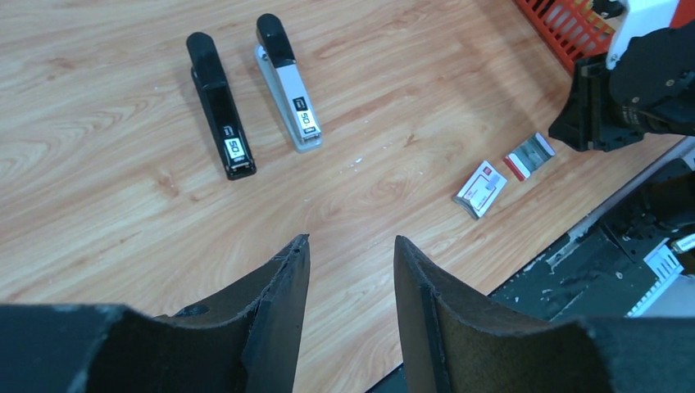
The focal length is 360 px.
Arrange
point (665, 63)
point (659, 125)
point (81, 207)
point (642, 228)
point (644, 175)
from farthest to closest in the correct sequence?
point (644, 175), point (642, 228), point (81, 207), point (659, 125), point (665, 63)

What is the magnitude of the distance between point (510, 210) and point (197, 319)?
44.3 cm

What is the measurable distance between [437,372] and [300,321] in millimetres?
58

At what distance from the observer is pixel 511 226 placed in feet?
1.44

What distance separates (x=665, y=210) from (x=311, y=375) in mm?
485

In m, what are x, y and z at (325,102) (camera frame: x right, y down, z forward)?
(-0.035, -0.120, 0.436)

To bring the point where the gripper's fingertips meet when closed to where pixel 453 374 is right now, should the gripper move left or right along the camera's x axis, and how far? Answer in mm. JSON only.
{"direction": "right", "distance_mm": 19}

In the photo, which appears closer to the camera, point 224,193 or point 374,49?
point 224,193

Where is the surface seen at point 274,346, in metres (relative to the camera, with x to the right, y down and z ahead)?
(-0.018, 0.033, 0.080)

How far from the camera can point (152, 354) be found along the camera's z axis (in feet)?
0.12

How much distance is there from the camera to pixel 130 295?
331 millimetres

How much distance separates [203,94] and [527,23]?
1.648 ft

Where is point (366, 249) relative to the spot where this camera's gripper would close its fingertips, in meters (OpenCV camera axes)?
(0.016, 0.037, 0.242)

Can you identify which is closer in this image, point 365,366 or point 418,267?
point 418,267

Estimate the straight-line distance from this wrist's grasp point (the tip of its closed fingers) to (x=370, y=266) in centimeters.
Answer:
24.5

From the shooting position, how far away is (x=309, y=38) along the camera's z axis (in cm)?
45.9

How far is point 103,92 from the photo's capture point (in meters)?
0.38

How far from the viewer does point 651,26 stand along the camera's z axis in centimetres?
32.2

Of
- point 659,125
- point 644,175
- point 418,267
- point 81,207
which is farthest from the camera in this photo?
point 644,175

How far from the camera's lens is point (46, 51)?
382 mm

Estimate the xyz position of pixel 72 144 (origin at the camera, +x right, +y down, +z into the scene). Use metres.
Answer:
(-0.289, -0.057, 0.359)

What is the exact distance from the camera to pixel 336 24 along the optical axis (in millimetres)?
475

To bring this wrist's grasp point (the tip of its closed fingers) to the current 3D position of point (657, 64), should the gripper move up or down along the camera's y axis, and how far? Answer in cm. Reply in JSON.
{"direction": "up", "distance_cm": 11.4}

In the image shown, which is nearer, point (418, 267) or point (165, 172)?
point (418, 267)

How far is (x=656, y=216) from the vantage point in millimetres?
465

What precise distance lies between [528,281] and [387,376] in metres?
0.20

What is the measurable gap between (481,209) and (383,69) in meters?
0.22
